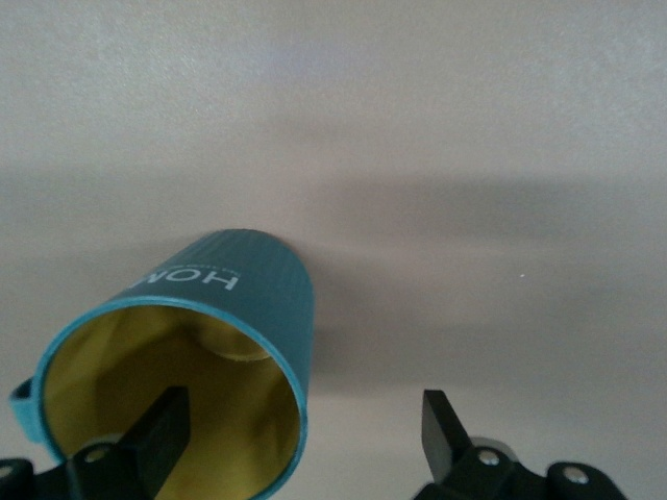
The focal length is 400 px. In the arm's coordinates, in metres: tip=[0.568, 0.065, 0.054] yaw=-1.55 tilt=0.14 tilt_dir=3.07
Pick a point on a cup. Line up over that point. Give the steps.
Cup: pixel (224, 301)
Going straight down, the gripper lands at: (309, 398)
Gap right in the picture: about -0.022 m
Gap up in the picture: about 0.054 m
Picture right, in the arm's axes = (cos(yaw), sin(yaw)) = (cos(-1.55), sin(-1.55)) = (0.021, -1.000)
Picture up, in the arm's axes = (-sin(yaw), cos(yaw)) = (1.000, 0.021)
Move = gap right * picture right + gap up * picture up = -0.022 * (0.021, -1.000) + 0.054 * (1.000, 0.021) = (0.054, 0.023) m
New position = tip + move = (0.568, 0.065) + (0.054, 0.023) = (0.622, 0.088) m
Length of the move = sqrt(0.054^2 + 0.023^2) = 0.059 m
Lined up before the move (within 0.02 m)? 0.059 >= 0.02, so no
